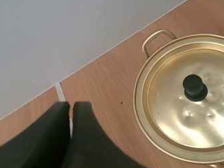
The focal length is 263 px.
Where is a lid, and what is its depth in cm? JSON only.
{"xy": [219, 112], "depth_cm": 30.1}
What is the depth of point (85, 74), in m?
0.524
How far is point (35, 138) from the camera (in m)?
0.079
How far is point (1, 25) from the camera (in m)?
0.406
